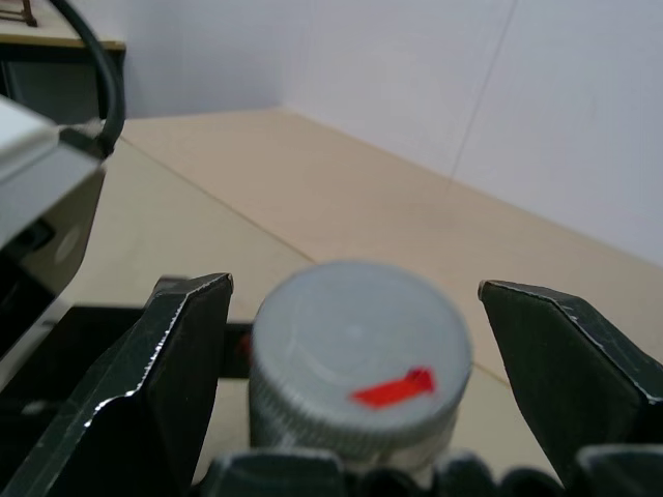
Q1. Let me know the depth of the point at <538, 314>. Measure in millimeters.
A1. about 78 millimeters

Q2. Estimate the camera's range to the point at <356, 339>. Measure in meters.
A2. about 0.080 meters

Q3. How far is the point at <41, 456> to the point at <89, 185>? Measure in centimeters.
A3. about 6.9 centimeters

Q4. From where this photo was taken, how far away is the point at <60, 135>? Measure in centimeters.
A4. about 9.8 centimeters

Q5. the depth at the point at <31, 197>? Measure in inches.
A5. about 3.4 inches

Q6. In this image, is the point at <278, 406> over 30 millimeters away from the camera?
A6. yes

